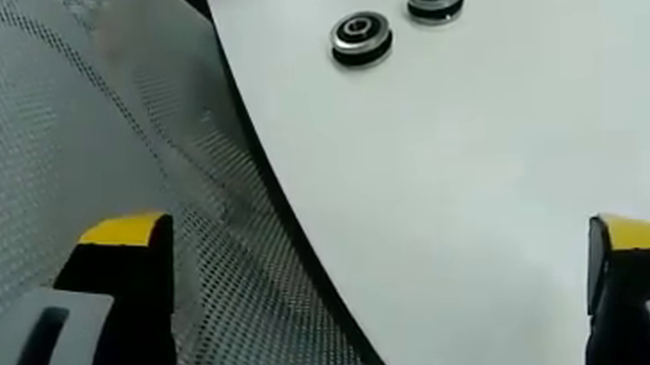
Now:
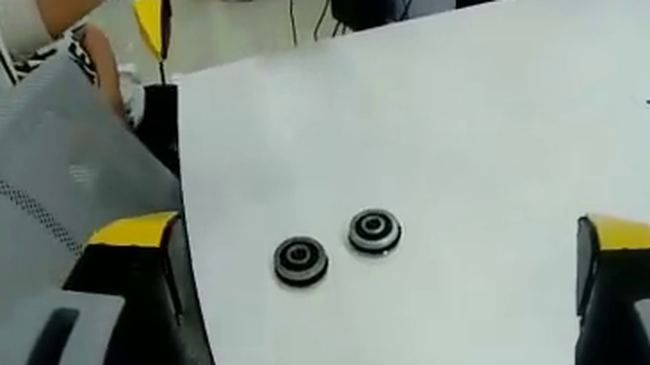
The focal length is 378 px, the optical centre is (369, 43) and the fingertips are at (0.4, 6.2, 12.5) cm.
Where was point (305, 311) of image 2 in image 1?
[369, 90]
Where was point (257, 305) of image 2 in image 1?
[316, 92]
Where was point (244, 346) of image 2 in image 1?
[307, 143]
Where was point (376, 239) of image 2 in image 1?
out of view
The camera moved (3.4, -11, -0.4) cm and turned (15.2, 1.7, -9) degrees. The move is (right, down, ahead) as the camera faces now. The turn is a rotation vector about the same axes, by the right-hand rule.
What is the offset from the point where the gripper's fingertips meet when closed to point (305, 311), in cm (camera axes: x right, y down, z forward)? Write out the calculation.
Match in image 1: (369, 90)
Lens distortion: too large to triangulate
Depth by eye ≈ 22.9 cm
Right of the camera ≈ -4.8 cm
Down from the camera ≈ 20.1 cm
Offset = (right, down, depth) - fingertips = (-4.8, 20.1, 22.9) - (0.4, 6.2, 12.5) = (-5.2, 13.9, 10.4) cm
Between the fingers? no
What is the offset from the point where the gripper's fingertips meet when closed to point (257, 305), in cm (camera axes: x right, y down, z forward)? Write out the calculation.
Match in image 1: (316, 92)
Lens distortion: too large to triangulate
Depth by eye ≈ 23.1 cm
Right of the camera ≈ -8.7 cm
Down from the camera ≈ 20.2 cm
Offset = (right, down, depth) - fingertips = (-8.7, 20.2, 23.1) - (0.4, 6.2, 12.5) = (-9.1, 14.0, 10.6) cm
Between the fingers? no
